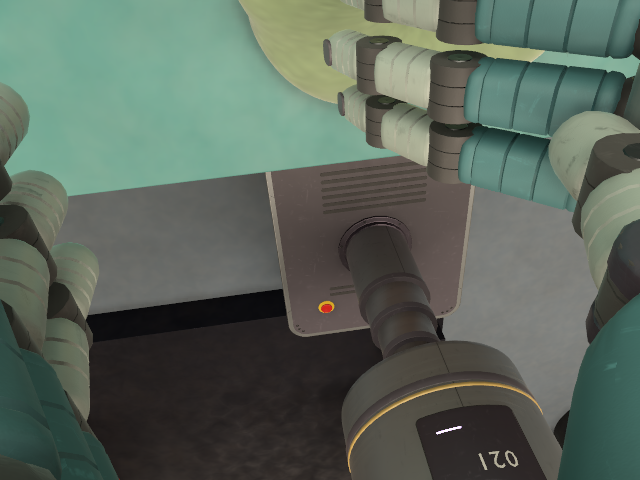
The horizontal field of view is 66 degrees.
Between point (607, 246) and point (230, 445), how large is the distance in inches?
84.86

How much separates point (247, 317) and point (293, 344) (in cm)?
20.2

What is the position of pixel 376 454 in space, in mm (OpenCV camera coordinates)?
(87, 330, 764)

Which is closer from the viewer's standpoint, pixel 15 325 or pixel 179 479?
pixel 15 325

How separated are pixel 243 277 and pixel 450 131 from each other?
1519mm

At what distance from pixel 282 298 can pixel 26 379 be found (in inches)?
65.83

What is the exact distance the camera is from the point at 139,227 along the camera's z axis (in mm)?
1561

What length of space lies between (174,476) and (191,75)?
6.987ft

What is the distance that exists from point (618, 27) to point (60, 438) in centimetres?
22.3

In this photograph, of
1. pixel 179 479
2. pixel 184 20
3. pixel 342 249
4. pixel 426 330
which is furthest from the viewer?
pixel 179 479

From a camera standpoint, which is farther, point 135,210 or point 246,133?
point 135,210

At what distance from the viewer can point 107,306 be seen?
5.685 feet

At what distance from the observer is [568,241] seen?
5.952 ft

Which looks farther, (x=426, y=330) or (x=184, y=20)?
(x=426, y=330)

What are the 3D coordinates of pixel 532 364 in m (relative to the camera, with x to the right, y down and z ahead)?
(0.951, 0.557, 2.222)

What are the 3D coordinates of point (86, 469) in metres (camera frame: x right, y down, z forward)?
(-0.048, 0.047, 0.101)

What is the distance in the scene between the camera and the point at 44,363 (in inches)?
4.96

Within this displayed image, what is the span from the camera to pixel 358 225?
130.7cm

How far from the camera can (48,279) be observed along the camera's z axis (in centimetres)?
16.6

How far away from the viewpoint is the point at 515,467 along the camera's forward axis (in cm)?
66.8

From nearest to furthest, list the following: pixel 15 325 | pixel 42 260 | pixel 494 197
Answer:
pixel 15 325 → pixel 42 260 → pixel 494 197

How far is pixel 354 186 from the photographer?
1242 millimetres

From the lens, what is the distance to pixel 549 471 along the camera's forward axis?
26.82 inches
